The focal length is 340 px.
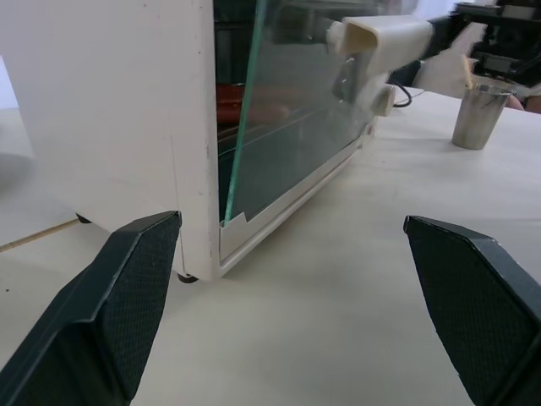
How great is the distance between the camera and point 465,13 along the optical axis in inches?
10.03

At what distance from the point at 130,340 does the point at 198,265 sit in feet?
0.438

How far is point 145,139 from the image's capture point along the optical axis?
16.9 cm

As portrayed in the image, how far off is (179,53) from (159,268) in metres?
0.094

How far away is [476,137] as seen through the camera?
47.8cm

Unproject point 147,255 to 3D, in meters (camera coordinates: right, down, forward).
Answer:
(-0.028, 0.012, 0.076)

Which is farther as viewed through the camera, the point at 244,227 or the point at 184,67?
the point at 244,227

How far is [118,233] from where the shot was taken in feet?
0.248

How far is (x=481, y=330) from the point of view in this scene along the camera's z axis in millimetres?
68

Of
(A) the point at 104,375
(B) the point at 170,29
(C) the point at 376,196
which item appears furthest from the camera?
(C) the point at 376,196

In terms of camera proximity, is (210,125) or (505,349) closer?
(505,349)

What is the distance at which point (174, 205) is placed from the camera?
182 mm

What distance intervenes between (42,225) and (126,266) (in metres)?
0.284

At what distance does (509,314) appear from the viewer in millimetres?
62

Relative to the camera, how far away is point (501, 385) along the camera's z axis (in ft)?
0.204

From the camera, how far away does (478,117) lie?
459 mm

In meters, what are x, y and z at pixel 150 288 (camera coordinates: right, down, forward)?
(-0.028, 0.019, 0.076)

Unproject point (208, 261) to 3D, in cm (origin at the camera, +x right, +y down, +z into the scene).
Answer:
(-3.6, 3.3, 19.3)

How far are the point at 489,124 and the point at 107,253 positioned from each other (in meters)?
0.534

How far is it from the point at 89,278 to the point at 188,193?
0.113m

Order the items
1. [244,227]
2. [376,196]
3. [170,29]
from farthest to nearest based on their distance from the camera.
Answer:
[376,196]
[244,227]
[170,29]

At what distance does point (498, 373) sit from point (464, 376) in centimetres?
1.0

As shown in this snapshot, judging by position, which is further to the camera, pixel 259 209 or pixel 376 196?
pixel 376 196
